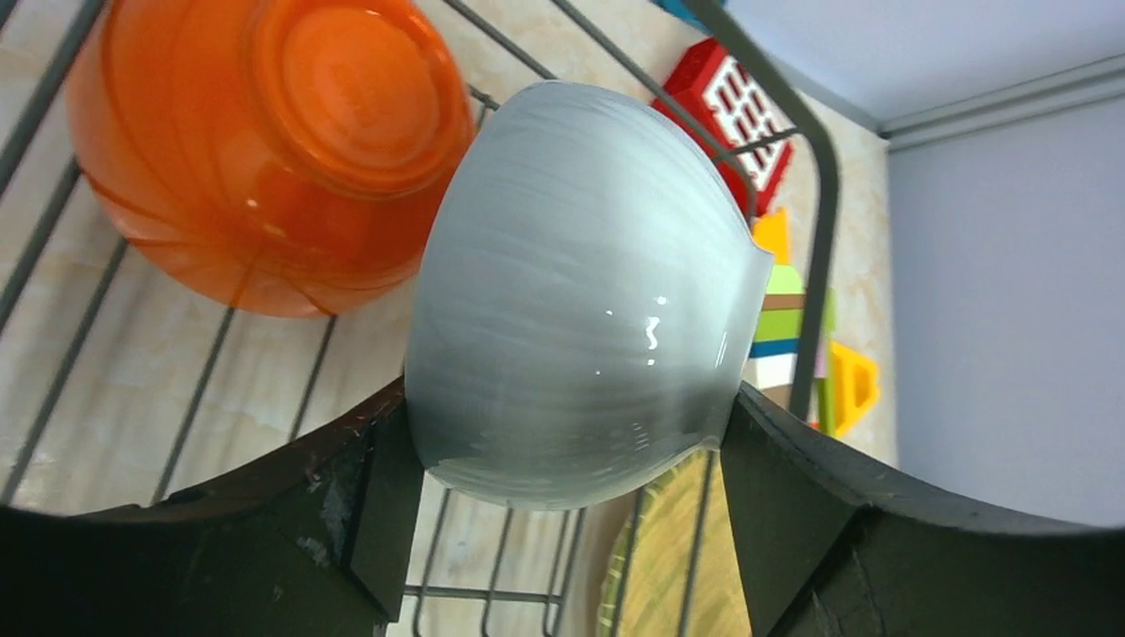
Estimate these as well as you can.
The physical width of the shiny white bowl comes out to 72 millimetres.
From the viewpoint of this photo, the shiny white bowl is 111 millimetres away.
